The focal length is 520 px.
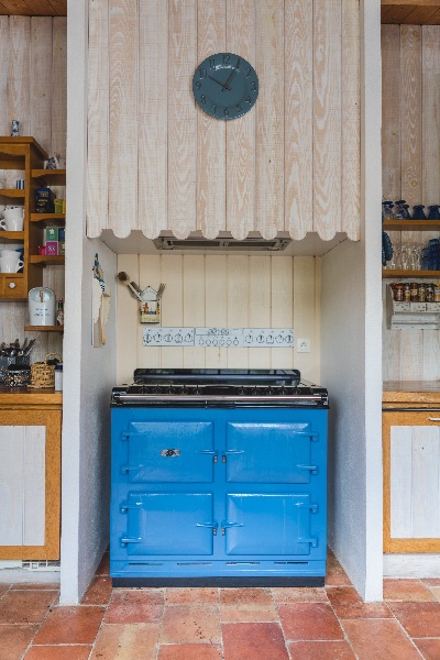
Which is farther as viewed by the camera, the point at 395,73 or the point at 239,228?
the point at 395,73

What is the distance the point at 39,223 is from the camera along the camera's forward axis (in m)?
3.15

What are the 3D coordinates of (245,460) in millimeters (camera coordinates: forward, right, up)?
(2643, 133, -668)

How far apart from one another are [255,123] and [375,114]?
0.59 m

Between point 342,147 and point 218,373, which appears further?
point 218,373

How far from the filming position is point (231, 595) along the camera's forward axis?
257cm

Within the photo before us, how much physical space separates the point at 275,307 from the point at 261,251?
0.39 metres

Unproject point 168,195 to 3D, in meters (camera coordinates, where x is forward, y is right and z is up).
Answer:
(2.55, -0.25, 0.67)

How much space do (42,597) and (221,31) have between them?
293 centimetres

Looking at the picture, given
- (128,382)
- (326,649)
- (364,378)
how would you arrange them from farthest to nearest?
(128,382), (364,378), (326,649)

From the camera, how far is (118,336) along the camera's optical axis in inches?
132

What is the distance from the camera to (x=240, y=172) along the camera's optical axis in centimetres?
257

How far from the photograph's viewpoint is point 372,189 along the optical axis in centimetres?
252

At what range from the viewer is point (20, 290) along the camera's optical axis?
119 inches

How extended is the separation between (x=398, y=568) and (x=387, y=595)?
223mm

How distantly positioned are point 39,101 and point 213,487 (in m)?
2.64

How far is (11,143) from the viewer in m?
3.02

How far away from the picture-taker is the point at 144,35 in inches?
100

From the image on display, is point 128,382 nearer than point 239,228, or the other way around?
point 239,228

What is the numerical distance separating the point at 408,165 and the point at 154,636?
3.12 meters

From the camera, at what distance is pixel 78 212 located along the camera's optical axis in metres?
2.50

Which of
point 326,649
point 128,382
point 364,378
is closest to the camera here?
point 326,649

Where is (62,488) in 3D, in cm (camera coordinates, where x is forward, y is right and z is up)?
(252, -77, -78)
